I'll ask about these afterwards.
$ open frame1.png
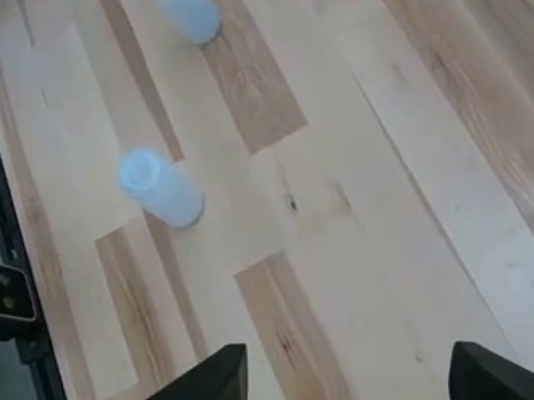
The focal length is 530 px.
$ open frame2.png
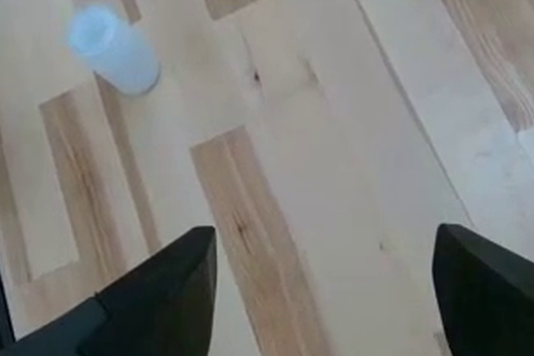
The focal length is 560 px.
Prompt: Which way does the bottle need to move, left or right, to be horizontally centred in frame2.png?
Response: right

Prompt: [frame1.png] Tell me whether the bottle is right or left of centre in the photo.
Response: left

